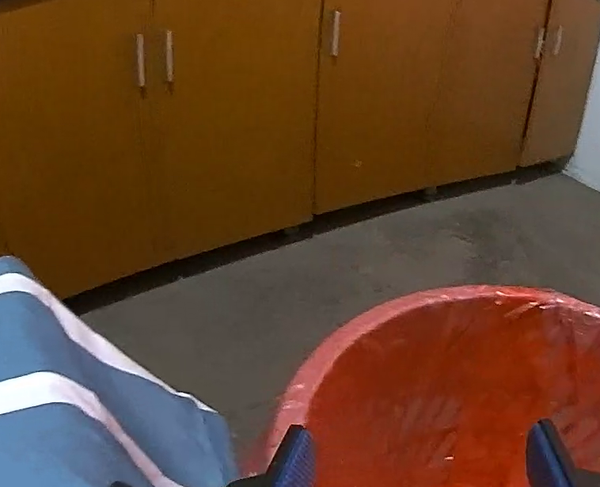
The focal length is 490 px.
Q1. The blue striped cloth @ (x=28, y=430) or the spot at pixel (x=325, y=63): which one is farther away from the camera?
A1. the spot at pixel (x=325, y=63)

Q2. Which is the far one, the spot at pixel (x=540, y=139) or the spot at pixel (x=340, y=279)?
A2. the spot at pixel (x=540, y=139)

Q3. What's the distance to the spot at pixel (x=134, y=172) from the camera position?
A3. 39.7 inches

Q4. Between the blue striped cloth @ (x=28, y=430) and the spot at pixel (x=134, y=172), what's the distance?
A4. 33.7 inches

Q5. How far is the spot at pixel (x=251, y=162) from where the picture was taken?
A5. 44.9 inches

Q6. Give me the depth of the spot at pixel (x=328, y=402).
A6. 10.0 inches

